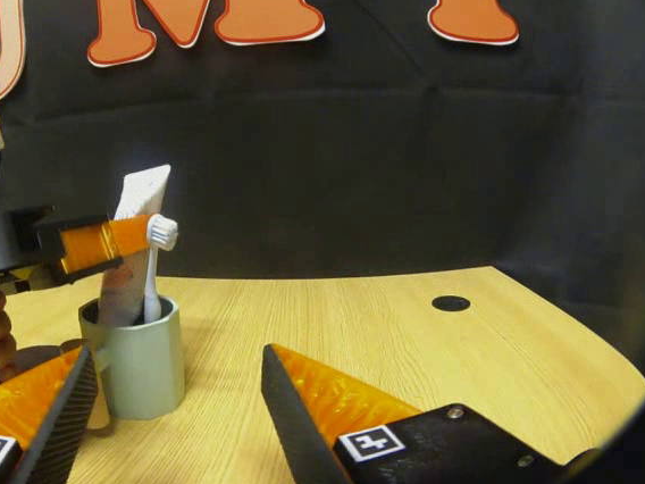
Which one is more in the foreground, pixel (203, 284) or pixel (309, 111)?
pixel (309, 111)

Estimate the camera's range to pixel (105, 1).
about 34.2 centimeters

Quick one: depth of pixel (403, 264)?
about 57.8 centimeters

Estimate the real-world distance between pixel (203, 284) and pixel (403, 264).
about 31.6 centimeters

